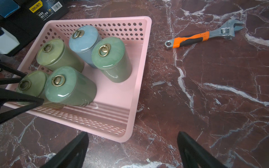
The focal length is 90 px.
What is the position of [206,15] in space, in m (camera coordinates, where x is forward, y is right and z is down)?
(0.295, 0.232, -0.196)

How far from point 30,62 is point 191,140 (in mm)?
409

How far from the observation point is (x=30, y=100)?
0.185 metres

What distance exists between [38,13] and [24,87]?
14.53 inches

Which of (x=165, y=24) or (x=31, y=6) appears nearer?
(x=165, y=24)

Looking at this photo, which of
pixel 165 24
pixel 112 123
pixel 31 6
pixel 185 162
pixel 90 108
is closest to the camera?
pixel 185 162

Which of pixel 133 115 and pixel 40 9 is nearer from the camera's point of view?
pixel 133 115

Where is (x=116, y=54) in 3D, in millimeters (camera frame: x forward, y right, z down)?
(197, -34, -56)

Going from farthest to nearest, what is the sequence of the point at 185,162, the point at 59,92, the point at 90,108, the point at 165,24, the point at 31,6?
the point at 31,6 > the point at 165,24 > the point at 90,108 > the point at 59,92 > the point at 185,162

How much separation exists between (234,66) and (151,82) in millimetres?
203

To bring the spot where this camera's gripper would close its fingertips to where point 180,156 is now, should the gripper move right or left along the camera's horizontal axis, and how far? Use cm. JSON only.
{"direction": "right", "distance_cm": 4.6}

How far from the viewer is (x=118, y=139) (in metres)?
0.148

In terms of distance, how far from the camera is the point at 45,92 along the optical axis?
201 millimetres

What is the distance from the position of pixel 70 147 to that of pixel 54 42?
0.907 feet

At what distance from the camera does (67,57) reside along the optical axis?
25.7 cm

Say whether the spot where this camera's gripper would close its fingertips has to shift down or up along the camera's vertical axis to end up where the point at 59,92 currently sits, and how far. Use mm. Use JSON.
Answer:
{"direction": "up", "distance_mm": 31}

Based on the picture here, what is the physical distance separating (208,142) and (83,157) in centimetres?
23.3

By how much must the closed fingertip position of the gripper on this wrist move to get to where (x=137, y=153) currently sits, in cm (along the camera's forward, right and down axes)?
(11.5, 1.3, 9.5)

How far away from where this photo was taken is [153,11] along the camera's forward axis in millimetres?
347

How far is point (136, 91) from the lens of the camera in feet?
0.559

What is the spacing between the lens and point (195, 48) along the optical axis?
0.871 feet

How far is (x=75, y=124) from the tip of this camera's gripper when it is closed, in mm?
131

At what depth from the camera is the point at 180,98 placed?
0.230 metres

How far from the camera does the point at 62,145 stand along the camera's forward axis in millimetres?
249

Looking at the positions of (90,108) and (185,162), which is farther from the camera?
(90,108)

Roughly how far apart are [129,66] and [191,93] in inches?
6.54

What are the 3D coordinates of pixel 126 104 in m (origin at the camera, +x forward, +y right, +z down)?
(0.248, -0.016, 0.054)
